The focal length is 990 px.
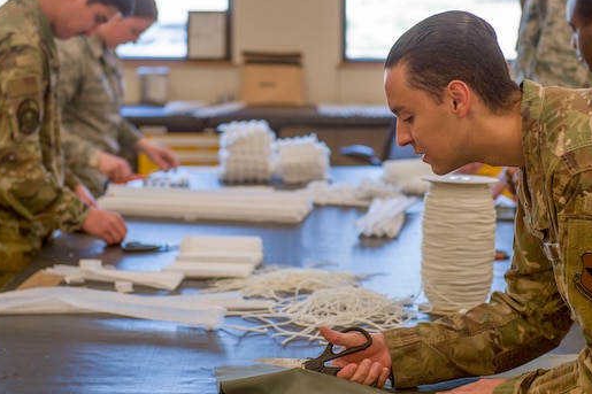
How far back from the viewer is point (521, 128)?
139 centimetres

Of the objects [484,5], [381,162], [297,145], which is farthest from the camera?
[484,5]

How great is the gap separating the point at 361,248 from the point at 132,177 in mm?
1404

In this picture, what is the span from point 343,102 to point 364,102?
0.13m

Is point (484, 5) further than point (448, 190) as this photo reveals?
Yes

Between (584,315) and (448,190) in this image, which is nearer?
(584,315)

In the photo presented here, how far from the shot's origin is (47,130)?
281 cm

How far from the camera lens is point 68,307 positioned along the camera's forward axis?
2.10 metres

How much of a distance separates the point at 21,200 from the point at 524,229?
4.99ft

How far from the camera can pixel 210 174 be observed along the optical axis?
4.03 m

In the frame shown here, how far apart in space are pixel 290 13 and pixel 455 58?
182 inches

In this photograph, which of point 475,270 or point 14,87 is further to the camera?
point 14,87

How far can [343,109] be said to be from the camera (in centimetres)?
558

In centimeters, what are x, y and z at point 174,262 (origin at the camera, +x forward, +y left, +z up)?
(247, 30, -16)

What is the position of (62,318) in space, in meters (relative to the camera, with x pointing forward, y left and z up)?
(2.05, 0.48, -0.25)

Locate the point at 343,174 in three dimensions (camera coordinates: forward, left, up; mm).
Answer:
(4073, -194, 94)

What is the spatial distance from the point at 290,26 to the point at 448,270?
405 cm

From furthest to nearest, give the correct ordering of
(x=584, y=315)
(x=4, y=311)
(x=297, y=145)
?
(x=297, y=145) → (x=4, y=311) → (x=584, y=315)

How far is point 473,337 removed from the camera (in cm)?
164

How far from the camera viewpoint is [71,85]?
3.84m

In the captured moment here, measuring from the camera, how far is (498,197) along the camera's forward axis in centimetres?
332

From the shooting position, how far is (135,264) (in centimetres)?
252

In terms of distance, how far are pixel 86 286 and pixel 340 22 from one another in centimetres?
390
